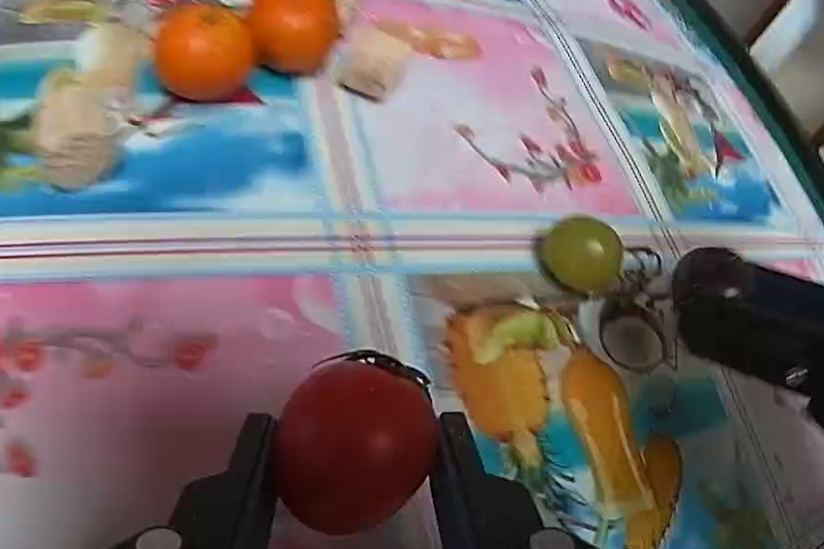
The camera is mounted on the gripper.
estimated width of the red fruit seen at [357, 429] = 30mm
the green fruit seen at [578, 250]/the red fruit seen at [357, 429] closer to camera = The red fruit
